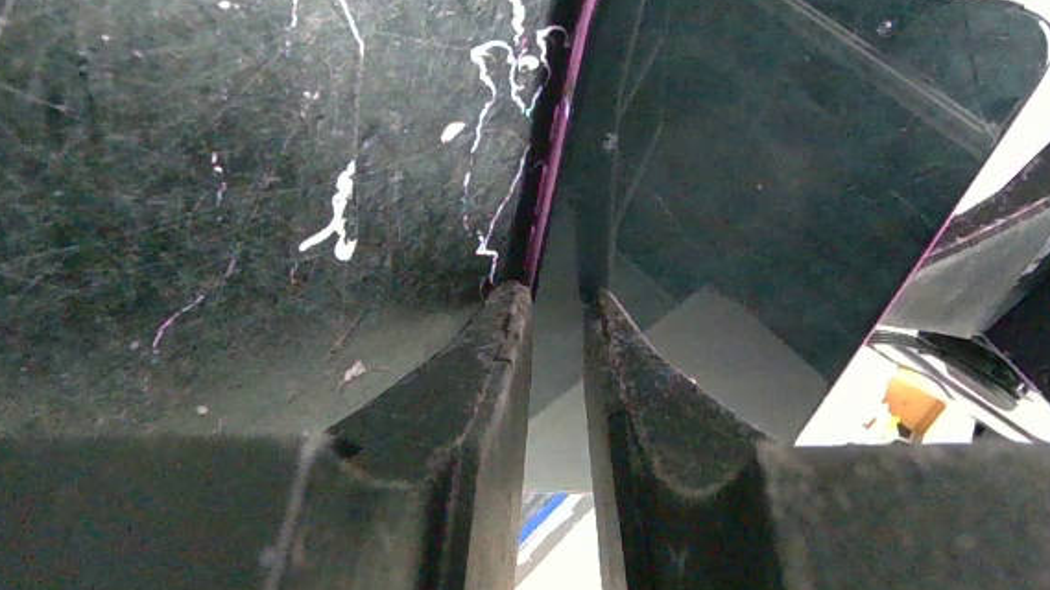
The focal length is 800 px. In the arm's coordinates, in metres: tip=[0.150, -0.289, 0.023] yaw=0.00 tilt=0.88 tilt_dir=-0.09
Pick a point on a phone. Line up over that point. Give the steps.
Phone: at (801, 78)
Where the gripper would land: (551, 297)
Gap right in the picture ≈ 0.033 m
Gap up in the picture ≈ 0.046 m
Picture right, in the arm's axes = (cos(yaw), sin(yaw)) = (cos(0.00), sin(0.00)) = (1.000, 0.000)
Picture up, in the arm's axes = (-sin(yaw), cos(yaw)) = (0.000, 1.000)
Move = gap right × picture right + gap up × picture up = 0.033 × (1.000, 0.000) + 0.046 × (0.000, 1.000) = (0.033, 0.046) m
Target = tip + move = (0.150, -0.289) + (0.033, 0.046) = (0.183, -0.243) m
Distance to move = √(0.033² + 0.046²) = 0.057 m
Already lined up (within 0.02 m)? 0.057 ≥ 0.02, so no
